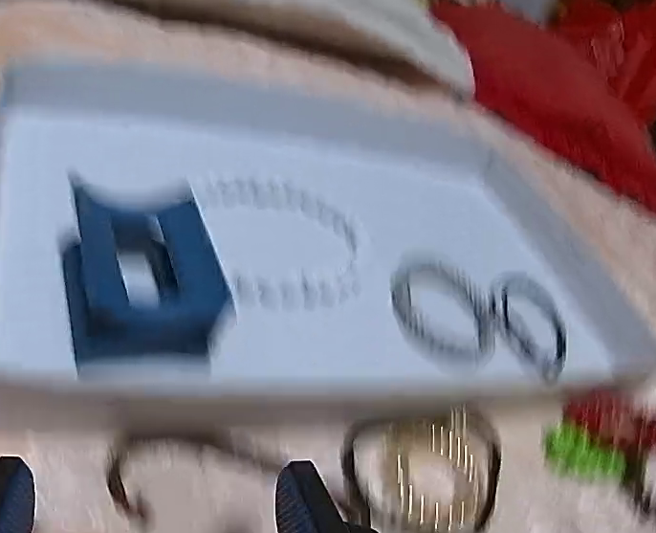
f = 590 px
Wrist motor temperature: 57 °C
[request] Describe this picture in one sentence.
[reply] A blurry view shows a shallow white box holding a dark blue object with a hole in it, a clear beaded loop and two dark rings, with more loops and some red and green items lying around it.
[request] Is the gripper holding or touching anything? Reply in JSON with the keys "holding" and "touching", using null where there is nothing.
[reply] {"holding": null, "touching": null}
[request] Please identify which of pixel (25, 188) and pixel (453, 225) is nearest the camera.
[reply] pixel (25, 188)
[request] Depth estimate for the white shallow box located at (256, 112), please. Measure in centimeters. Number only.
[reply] 33.9
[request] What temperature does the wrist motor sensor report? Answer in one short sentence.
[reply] The wrist motor sensor reports 57 °C.
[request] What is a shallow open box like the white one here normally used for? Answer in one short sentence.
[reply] It is normally used to hold small items and keep them together.
